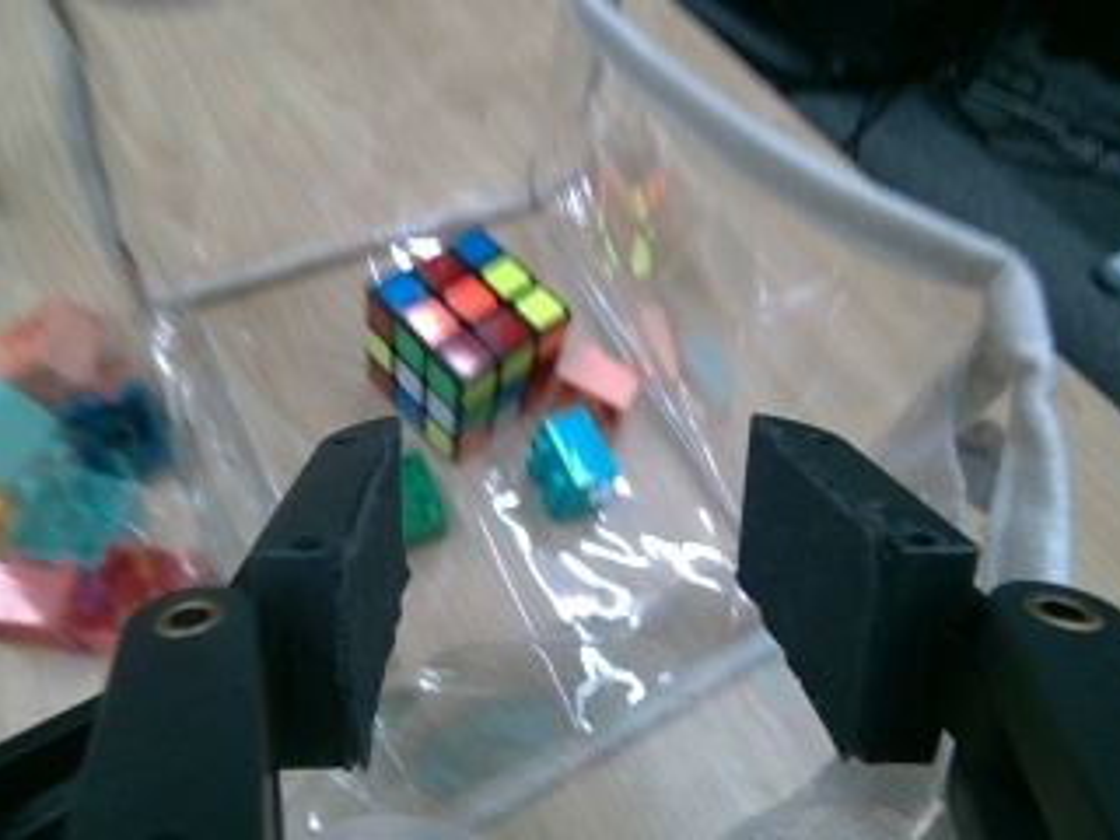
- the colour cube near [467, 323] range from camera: 11 inches
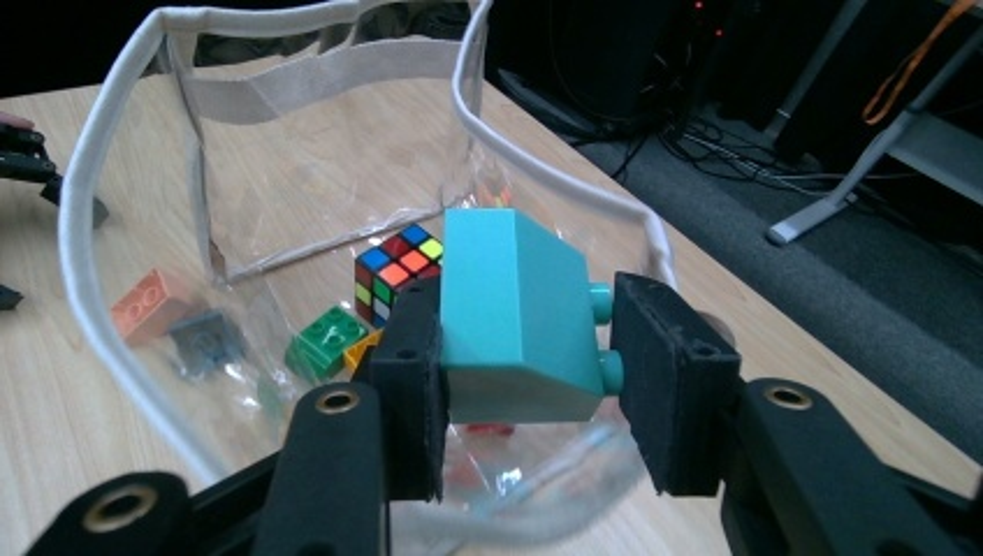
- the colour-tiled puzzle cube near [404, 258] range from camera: 13 inches
